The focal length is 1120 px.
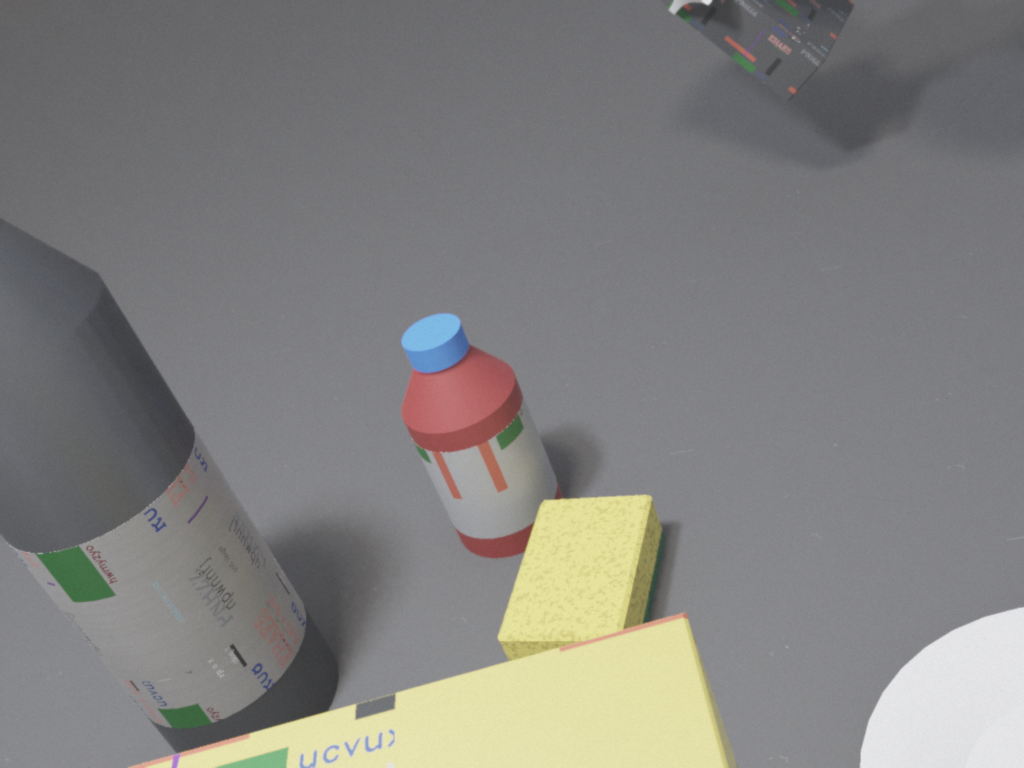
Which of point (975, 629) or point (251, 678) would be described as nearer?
point (975, 629)

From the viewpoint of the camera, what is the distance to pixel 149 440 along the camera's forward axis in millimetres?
445

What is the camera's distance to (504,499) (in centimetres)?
56.7

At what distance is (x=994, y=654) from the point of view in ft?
1.442

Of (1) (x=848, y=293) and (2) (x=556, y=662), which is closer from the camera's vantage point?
(2) (x=556, y=662)

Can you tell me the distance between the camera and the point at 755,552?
1.763ft

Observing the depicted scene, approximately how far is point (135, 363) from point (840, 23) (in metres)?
0.520

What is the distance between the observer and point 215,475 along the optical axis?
486mm

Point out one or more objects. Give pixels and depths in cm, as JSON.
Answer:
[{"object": "sponge", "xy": [584, 573], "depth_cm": 51.8}]

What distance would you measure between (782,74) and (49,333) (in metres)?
0.497

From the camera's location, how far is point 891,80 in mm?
881

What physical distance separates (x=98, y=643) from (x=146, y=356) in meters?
0.128

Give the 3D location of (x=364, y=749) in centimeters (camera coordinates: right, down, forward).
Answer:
(-3.3, 8.1, 24.9)

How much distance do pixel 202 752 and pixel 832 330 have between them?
0.484m

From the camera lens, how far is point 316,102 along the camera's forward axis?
1.290 metres

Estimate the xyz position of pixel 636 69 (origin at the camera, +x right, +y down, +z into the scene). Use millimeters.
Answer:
(118, -298, 1065)

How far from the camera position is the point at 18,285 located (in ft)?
1.330

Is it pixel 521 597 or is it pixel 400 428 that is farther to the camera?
pixel 400 428
